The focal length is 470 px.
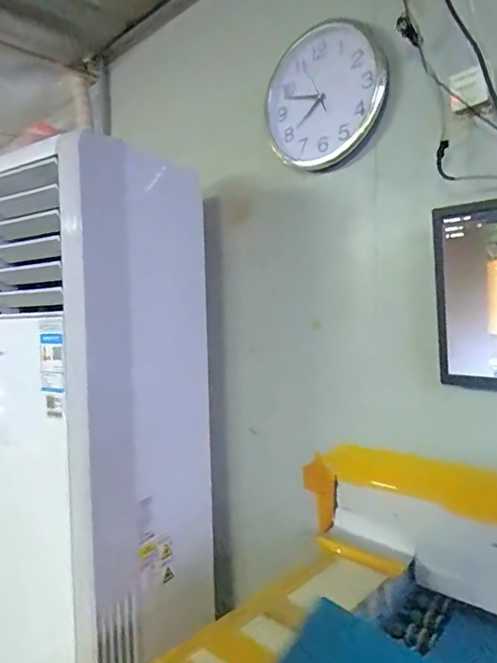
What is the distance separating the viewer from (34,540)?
132.1 cm

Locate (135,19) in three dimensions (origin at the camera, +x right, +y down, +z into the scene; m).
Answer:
(-0.288, -0.795, 1.208)

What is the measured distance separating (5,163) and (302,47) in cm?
62.6

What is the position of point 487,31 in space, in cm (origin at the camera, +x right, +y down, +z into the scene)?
(37.8, -47.5, 75.2)

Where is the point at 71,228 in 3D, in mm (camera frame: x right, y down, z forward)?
(-339, -198, 910)

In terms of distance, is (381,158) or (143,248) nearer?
(381,158)

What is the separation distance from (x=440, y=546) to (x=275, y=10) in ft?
4.151

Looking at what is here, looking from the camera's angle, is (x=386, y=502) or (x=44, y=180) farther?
(x=386, y=502)

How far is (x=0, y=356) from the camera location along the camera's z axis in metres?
0.979

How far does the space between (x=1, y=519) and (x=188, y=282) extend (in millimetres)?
836

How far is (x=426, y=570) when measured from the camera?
0.910 metres

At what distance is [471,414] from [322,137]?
610mm

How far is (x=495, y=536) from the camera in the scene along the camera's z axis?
842mm

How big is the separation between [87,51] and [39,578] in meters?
1.523

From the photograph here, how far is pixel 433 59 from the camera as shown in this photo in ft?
2.617

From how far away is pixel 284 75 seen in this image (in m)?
0.995

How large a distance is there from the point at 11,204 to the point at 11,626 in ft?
4.047

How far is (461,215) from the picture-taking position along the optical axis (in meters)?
0.760

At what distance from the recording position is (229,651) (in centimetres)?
69.9

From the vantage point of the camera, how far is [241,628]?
2.405 ft

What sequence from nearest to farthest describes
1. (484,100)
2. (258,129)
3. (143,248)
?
1. (484,100)
2. (143,248)
3. (258,129)

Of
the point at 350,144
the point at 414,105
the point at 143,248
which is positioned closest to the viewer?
the point at 414,105

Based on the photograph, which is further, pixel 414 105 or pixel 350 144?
pixel 350 144
